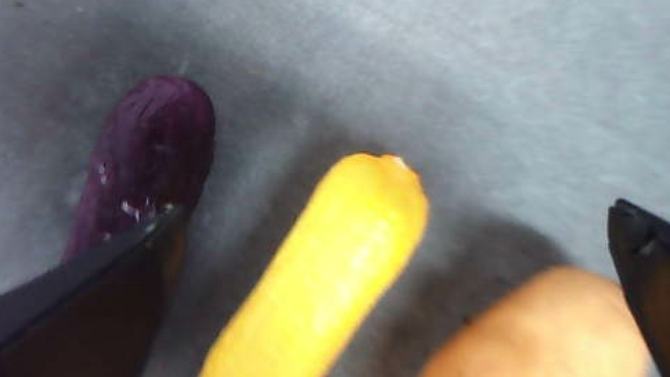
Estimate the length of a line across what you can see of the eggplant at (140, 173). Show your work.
True size ≈ 4.3 cm
Opposite edges: (92, 156), (200, 195)
Apparent size = √((200 - 92)² + (195 - 156)²) = 115 px
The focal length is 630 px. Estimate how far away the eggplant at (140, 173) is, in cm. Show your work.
Depth = focal length × true size / apparent size = 630 × 4.3 / 115 = 23.6 cm
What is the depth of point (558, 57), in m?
0.274
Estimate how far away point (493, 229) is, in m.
0.262
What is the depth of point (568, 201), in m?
0.262
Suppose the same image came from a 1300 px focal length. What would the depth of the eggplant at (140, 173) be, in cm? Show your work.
Depth = focal length × true size / apparent size = 1300 × 4.3 / 115 = 48.6 cm
